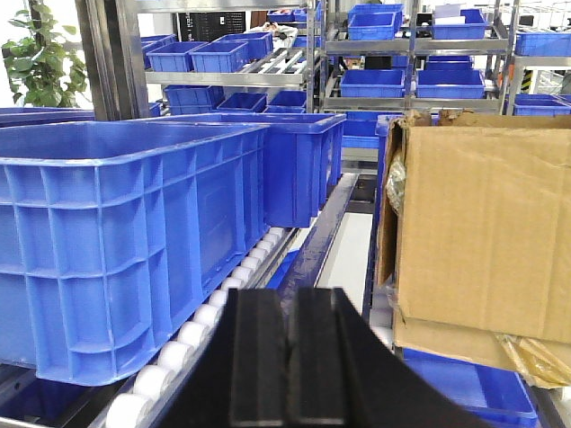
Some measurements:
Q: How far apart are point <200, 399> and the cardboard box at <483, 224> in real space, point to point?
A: ~30.5 cm.
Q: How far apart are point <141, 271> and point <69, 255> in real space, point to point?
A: ~5.3 cm.
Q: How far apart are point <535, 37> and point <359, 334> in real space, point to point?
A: ~285.2 cm.
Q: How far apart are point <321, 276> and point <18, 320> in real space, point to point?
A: ~28.5 cm.
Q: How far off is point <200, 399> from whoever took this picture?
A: ~7.5 cm.
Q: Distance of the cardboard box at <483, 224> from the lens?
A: ~33.3 cm.
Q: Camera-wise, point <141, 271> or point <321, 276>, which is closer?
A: Point <141, 271>.
